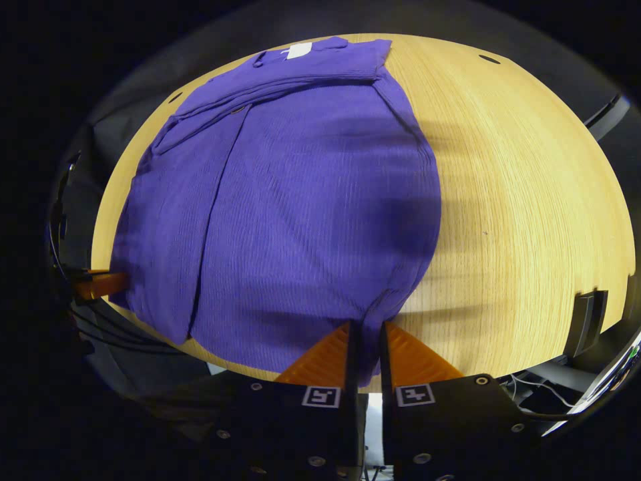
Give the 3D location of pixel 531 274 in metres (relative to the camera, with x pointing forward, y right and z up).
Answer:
(0.098, 0.153, -0.028)

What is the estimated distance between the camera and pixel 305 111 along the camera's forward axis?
17.5 cm

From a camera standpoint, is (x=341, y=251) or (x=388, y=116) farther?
(x=388, y=116)

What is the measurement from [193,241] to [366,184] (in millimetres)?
150

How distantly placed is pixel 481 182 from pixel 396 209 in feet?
0.255

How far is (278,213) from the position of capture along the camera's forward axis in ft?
0.494

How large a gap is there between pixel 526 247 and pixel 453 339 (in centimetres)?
9.7

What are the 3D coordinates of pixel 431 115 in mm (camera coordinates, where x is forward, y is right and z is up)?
(152, 98, 138)

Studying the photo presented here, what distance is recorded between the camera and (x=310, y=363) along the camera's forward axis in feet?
0.292

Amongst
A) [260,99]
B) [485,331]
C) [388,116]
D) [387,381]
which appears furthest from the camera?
[260,99]

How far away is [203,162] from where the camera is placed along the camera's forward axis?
0.183 metres

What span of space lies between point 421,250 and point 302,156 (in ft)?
0.394

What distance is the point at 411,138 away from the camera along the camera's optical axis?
14.3 centimetres

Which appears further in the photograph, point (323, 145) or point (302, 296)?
point (323, 145)

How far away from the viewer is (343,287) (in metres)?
0.129

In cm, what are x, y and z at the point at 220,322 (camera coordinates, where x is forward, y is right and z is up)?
(14.4, -8.2, -7.0)

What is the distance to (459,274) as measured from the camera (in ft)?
0.376

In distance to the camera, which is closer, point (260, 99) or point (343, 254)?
point (343, 254)

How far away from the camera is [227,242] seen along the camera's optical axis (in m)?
0.155

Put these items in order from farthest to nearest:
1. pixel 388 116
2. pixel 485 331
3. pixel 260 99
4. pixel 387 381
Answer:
1. pixel 260 99
2. pixel 388 116
3. pixel 485 331
4. pixel 387 381

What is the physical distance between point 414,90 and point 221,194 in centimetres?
23.5

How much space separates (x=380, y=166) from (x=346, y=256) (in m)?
0.077

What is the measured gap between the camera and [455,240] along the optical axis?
0.396 ft
